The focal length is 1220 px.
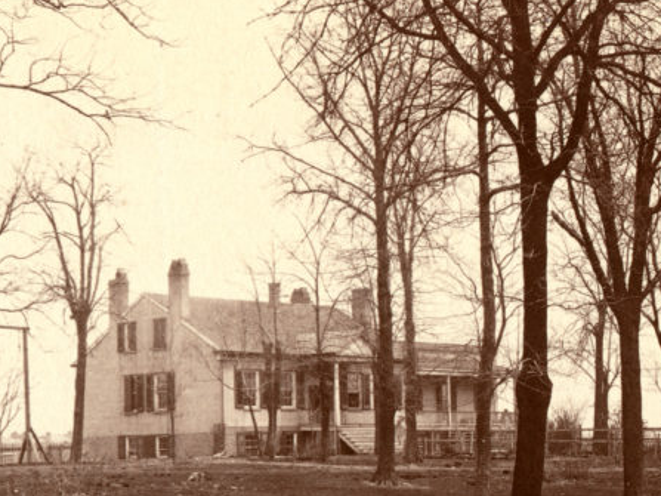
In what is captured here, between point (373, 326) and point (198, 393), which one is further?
point (198, 393)

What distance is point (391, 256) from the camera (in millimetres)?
27935

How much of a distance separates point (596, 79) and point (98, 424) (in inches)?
1637

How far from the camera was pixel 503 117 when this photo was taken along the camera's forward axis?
35.5ft

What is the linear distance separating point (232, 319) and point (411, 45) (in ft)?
124

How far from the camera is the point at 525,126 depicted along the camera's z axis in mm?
11352

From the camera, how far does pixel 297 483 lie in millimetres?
26038

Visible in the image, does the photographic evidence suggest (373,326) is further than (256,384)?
No

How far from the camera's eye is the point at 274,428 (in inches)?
1562

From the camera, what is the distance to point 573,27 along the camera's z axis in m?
12.1

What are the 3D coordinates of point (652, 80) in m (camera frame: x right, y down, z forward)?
(2.42, -1.25, 9.37)

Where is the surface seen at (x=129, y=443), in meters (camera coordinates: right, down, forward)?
(-7.99, 7.76, 48.01)

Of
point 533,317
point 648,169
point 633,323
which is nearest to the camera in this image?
point 533,317

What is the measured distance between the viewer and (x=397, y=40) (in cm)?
1216

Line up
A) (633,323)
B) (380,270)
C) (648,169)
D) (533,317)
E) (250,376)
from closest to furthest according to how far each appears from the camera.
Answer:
(533,317) → (648,169) → (633,323) → (380,270) → (250,376)

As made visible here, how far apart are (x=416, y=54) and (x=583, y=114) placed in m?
1.56

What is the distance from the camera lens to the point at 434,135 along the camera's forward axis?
11.9m

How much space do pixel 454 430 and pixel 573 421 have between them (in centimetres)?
734

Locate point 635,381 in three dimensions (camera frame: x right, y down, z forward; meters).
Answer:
(5.56, 2.44, 22.53)

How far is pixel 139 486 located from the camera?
916 inches

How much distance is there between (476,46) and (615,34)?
1378mm

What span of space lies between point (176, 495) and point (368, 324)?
1606 cm

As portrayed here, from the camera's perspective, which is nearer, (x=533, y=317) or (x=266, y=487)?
(x=533, y=317)
